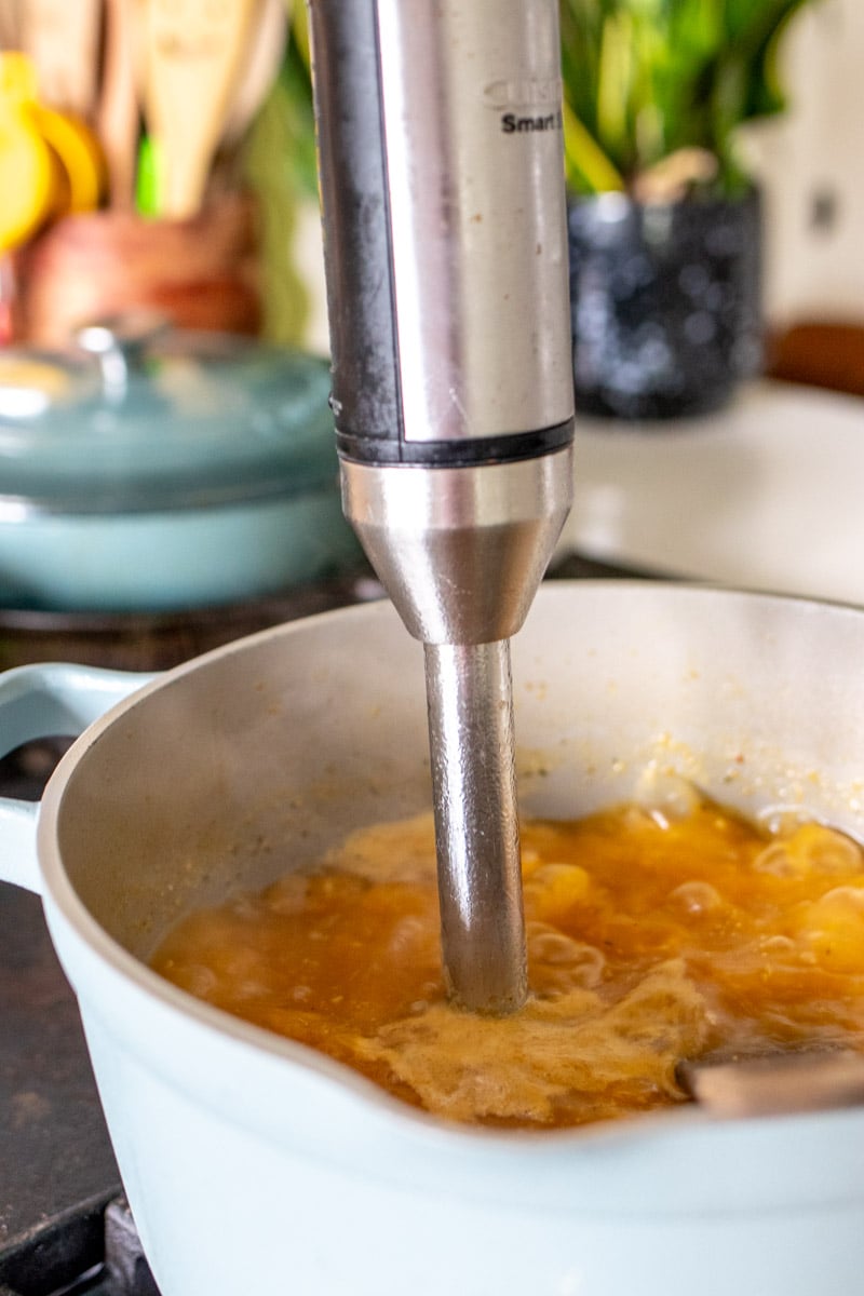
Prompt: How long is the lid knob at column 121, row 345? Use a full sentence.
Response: Measured along its longest side, the lid knob at column 121, row 345 is about 4.4 centimetres.

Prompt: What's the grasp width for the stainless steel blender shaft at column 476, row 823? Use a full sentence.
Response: The real width of the stainless steel blender shaft at column 476, row 823 is roughly 2.5 centimetres.

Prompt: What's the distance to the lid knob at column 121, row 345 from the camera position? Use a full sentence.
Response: Measured from the camera, the lid knob at column 121, row 345 is 102.4 centimetres away.

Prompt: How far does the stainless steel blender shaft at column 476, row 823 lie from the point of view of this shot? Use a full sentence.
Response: The stainless steel blender shaft at column 476, row 823 appears at a camera distance of 64.4 centimetres.

